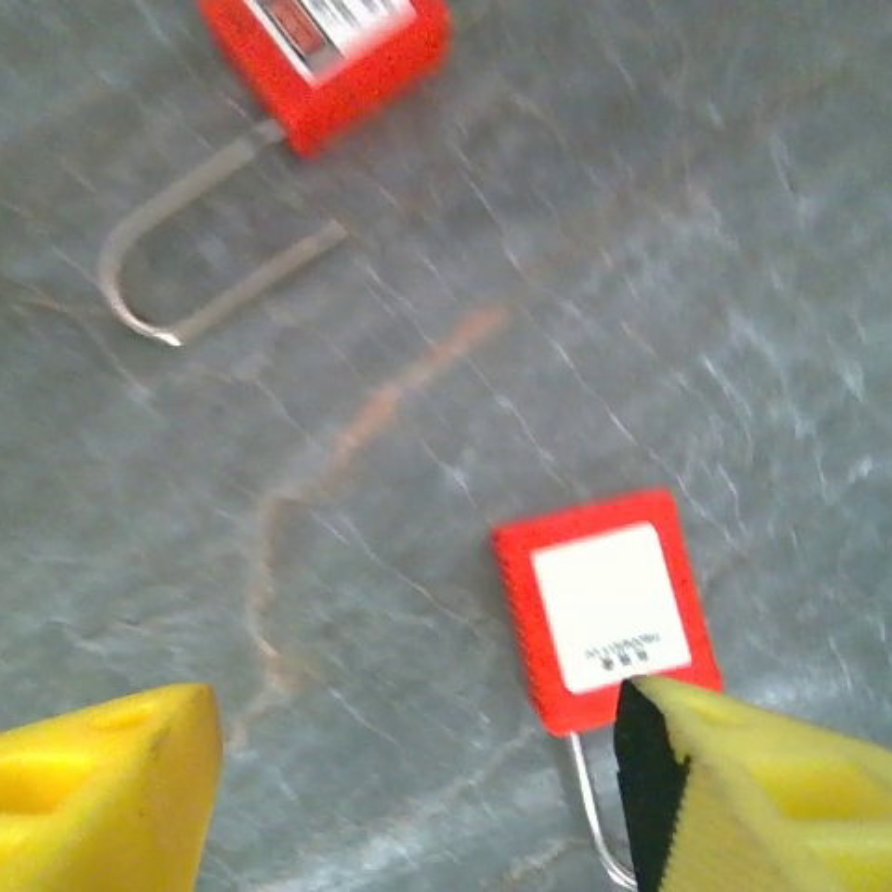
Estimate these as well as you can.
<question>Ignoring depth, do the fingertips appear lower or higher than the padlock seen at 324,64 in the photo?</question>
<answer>lower</answer>
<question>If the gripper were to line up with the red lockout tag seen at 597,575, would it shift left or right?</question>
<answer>right</answer>
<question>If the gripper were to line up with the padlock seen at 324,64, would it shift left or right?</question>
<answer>left</answer>
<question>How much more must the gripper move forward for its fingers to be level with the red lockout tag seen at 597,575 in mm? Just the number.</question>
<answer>59</answer>
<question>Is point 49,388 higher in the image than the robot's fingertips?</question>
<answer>yes</answer>
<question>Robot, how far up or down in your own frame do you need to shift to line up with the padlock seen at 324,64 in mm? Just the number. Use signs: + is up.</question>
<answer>78</answer>
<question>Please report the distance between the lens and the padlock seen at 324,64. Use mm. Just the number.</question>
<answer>163</answer>
